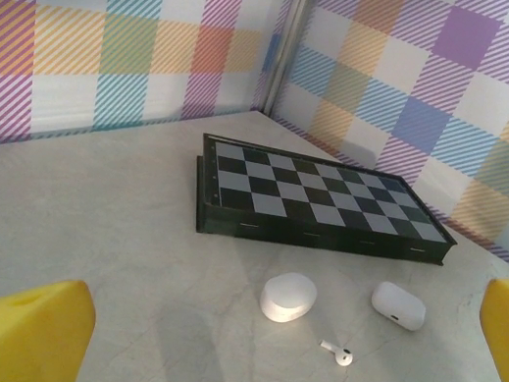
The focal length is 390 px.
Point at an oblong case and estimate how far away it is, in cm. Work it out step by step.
Pixel: (398, 304)
Edges: (374, 291), (423, 320)
Span in the image = √((423 − 374)² + (320 − 291)²) = 57 px
Actual span ≈ 5.9 cm
Depth = focal length × actual span / span in the image = 390 × 5.9 / 57 = 40.4 cm
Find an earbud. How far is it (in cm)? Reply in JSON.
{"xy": [342, 355], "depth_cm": 34.3}
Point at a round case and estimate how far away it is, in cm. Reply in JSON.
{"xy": [290, 297], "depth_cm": 36.6}
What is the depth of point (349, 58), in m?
0.811
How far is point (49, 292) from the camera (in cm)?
8.0
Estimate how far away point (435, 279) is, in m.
0.517
